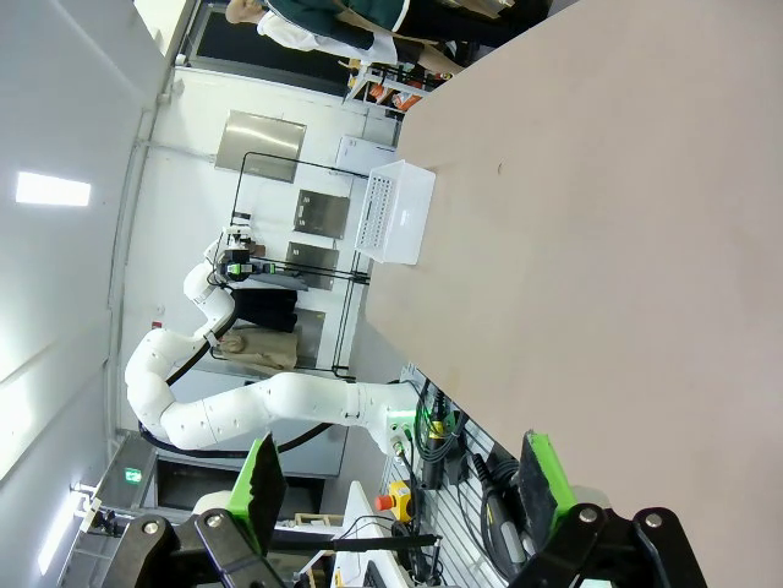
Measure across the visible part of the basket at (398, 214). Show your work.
Actual size ≈ 19.8 cm
Edge pixels: (385, 262), (405, 162)
Size in the image = √((405 - 385)² + (262 - 162)²) = 102 px
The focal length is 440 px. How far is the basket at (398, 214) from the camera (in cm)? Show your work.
Depth = focal length × actual size / size in the image = 440 × 19.8 / 102 = 85.4 cm
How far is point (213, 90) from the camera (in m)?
3.536
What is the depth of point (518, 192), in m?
0.569
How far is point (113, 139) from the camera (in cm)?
262.5
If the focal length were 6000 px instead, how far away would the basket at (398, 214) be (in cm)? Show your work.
Depth = focal length × actual size / size in the image = 6000 × 19.8 / 102 = 1164.7 cm
